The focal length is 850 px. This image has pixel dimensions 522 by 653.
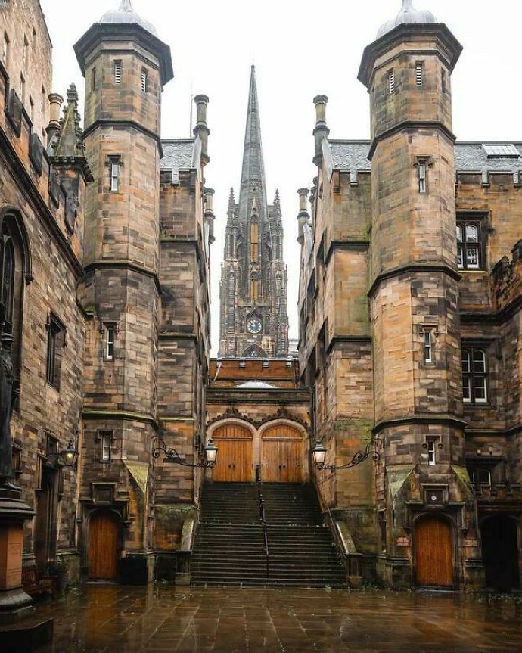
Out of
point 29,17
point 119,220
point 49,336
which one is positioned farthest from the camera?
point 29,17

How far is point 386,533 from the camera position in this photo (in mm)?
24005

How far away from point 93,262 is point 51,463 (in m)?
7.22

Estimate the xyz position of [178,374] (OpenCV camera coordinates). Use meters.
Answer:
(-2.65, 1.56, 27.31)

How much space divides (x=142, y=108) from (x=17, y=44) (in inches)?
211

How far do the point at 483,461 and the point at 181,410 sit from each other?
32.0 feet

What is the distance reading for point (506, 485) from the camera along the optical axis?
24710 millimetres

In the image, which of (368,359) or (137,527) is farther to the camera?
(368,359)

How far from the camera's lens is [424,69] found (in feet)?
86.3

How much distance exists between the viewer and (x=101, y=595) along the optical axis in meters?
19.5

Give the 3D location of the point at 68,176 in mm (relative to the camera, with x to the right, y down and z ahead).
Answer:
(-5119, -3982, 22507)

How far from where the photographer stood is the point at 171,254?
28145 millimetres

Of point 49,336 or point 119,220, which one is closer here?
point 49,336

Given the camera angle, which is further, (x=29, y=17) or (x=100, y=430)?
(x=29, y=17)

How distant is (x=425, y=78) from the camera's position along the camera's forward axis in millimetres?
26201

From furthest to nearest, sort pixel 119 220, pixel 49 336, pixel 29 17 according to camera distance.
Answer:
pixel 29 17 > pixel 119 220 > pixel 49 336

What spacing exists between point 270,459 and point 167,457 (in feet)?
34.6

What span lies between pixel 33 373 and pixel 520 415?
15008 mm

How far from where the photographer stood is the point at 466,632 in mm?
14202

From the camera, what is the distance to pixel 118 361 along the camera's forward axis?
2412 centimetres

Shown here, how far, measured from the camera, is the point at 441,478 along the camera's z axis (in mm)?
23383

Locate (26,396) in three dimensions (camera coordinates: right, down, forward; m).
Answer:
(-4.76, 1.41, 17.15)

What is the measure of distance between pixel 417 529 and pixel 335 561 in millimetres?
3183
